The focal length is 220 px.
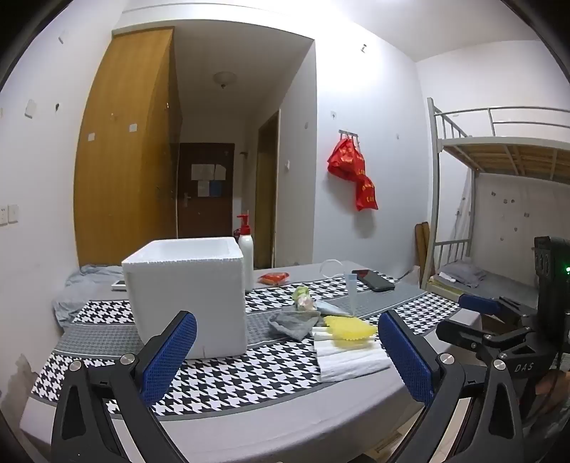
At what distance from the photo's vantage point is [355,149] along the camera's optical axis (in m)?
1.572

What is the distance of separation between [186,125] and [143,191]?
2811 mm

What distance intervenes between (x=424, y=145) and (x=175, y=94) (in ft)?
10.430

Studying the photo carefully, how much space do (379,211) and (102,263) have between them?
236.8cm

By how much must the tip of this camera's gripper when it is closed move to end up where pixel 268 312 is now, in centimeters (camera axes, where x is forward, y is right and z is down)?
(33.5, -4.0, 10.6)

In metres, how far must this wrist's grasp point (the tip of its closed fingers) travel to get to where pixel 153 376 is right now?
0.087

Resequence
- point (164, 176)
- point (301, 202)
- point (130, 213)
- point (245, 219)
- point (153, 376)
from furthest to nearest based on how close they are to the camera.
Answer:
point (164, 176) → point (301, 202) → point (130, 213) → point (245, 219) → point (153, 376)

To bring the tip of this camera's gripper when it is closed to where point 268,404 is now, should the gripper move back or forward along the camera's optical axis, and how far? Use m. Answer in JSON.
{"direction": "forward", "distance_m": 0.090}

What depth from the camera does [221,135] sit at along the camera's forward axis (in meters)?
3.595

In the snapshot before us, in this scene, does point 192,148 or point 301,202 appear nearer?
point 301,202

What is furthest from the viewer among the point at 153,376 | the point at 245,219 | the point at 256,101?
the point at 256,101

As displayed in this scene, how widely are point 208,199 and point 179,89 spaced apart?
2060mm

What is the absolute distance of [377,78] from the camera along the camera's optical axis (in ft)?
5.303

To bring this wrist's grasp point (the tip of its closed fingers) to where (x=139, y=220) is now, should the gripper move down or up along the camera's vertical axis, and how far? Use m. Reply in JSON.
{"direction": "up", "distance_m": 0.225}

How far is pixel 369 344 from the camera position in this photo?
0.324m

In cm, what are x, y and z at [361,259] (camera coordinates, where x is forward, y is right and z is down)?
(191.2, 67.3, 10.5)

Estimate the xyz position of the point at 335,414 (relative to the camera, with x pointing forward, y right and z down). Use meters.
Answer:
(0.202, 0.058, 0.200)

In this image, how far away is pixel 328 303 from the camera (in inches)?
20.00

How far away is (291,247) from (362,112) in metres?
1.448

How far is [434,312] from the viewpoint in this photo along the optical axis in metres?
0.430

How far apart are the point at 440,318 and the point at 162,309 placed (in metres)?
0.551

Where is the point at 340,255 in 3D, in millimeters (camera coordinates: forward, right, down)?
(1809, 447, 64)

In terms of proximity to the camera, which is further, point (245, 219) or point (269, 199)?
point (269, 199)

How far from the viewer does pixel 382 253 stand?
6.622 ft

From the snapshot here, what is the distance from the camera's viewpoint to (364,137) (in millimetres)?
1684

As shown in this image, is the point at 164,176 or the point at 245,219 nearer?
the point at 245,219

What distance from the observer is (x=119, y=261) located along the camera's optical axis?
4.058 ft
